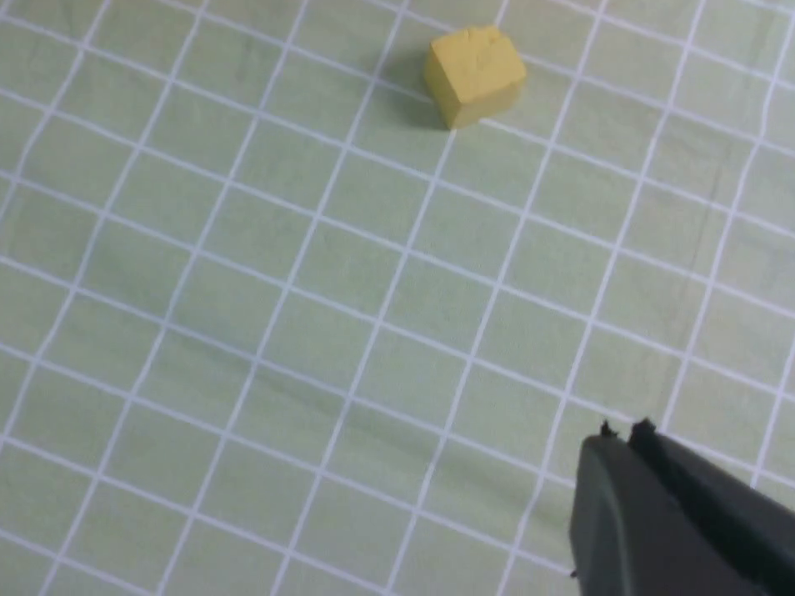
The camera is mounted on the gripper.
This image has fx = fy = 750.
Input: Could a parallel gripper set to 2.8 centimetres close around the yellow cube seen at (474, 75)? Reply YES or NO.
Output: NO.
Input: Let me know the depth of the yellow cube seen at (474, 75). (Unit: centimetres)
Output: About 35.8 centimetres.
